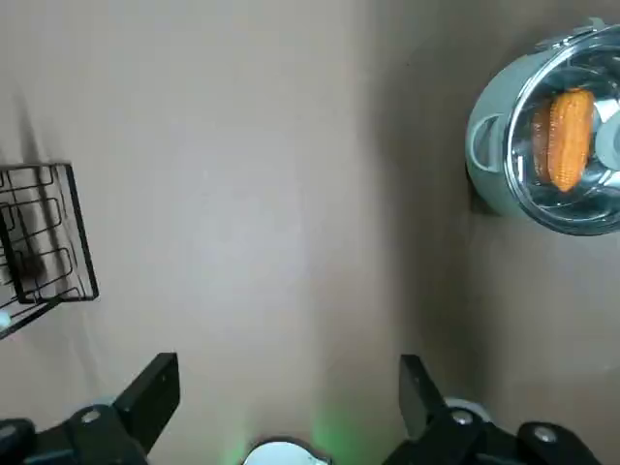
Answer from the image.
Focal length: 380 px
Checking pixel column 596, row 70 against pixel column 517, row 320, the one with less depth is pixel column 596, row 70.
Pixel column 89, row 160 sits 23.0 in from the camera.
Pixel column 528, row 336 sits 25.9 in from the camera.
